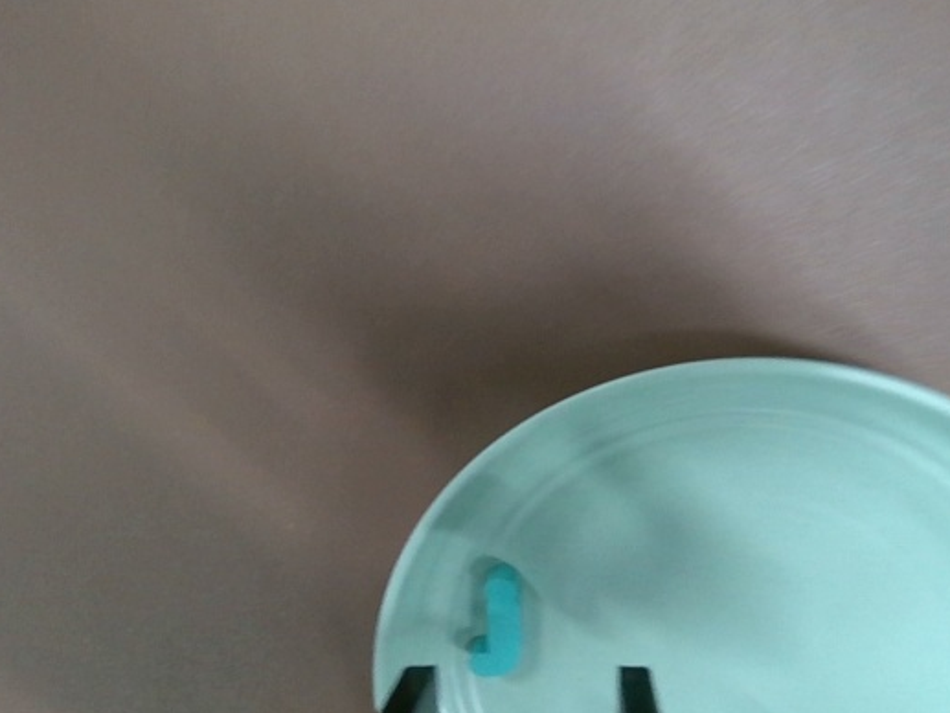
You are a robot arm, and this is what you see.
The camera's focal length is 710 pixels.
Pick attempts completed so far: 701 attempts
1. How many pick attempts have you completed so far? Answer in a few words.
701 attempts
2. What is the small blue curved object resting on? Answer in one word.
Plate
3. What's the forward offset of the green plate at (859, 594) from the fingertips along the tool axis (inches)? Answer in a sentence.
Moving straight along its axis, the tool tip reaches the level of the green plate at (859, 594) after 1.1 inches.
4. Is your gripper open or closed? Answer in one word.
Open
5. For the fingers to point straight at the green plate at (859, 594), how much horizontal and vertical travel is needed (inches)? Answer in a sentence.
For a straight-on approach to the green plate at (859, 594), shift the end effector 3.4 inches right and 0.7 inches up.
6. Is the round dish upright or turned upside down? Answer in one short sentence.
The dish is upright.
